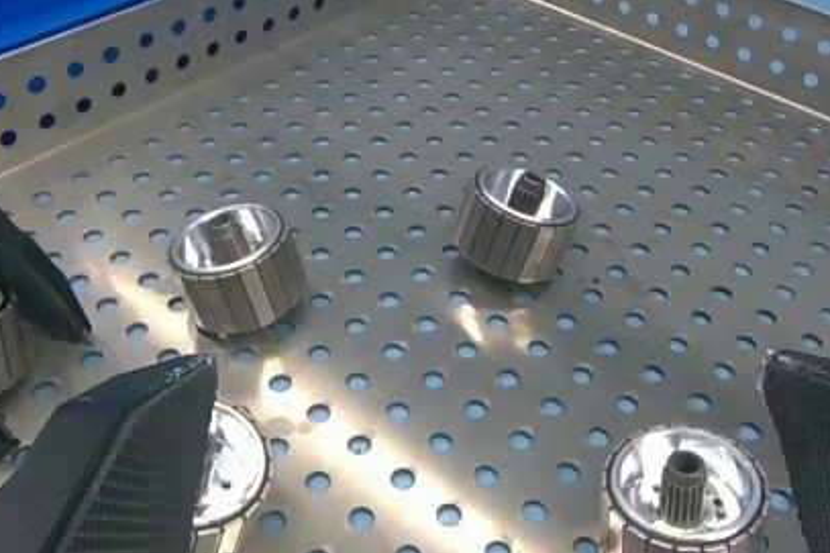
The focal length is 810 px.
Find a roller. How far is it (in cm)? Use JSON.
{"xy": [686, 511], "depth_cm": 19.1}
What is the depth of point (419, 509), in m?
0.22
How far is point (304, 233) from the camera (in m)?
0.30
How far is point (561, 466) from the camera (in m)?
0.23
